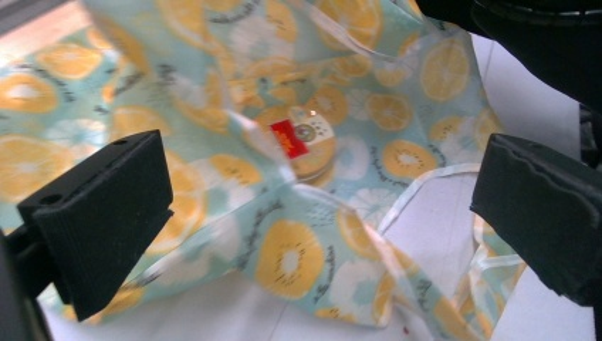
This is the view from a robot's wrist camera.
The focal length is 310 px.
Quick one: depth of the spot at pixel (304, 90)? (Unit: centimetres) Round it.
about 30 centimetres

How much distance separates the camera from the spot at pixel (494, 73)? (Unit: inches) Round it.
about 15 inches

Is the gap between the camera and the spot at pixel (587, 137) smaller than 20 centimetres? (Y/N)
N

